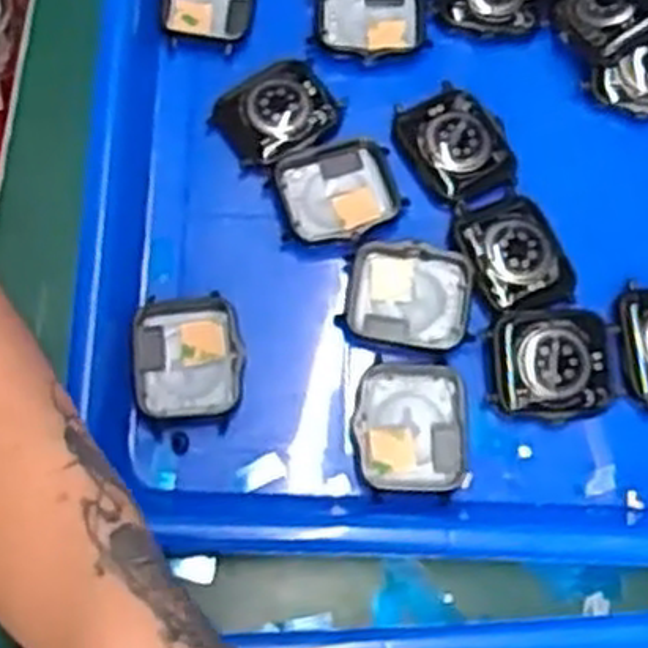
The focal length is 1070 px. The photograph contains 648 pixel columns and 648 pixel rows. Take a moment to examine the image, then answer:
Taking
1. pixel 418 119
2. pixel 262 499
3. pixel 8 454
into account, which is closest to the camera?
pixel 8 454

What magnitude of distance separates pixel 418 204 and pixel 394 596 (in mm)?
141

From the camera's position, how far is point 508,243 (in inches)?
15.46

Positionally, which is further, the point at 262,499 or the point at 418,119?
the point at 418,119

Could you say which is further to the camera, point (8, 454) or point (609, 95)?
point (609, 95)

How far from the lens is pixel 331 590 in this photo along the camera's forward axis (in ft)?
1.22

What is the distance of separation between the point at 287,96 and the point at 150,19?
0.221 feet

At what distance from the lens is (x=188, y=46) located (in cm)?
41.5

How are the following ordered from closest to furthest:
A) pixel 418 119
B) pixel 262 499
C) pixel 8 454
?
pixel 8 454 → pixel 262 499 → pixel 418 119

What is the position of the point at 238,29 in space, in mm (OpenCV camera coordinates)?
(-34, -119, 420)

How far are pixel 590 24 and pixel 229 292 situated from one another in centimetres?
17.6

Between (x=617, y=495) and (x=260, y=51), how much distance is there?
21.2 centimetres

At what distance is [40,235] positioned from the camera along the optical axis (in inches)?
15.64

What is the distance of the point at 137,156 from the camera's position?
406 mm

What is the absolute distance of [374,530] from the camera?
352 millimetres

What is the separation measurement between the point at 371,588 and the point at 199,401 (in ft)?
0.28

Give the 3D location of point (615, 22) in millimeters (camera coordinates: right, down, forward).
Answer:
(112, -116, 409)

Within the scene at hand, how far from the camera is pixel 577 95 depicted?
423 millimetres

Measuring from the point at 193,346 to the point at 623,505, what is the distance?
0.519 ft

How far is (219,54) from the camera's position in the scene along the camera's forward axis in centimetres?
41.6

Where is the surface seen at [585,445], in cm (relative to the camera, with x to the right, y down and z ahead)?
(9.1, 4.2, 38.5)

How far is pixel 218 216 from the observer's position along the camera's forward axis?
400 millimetres

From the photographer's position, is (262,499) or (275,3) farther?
(275,3)
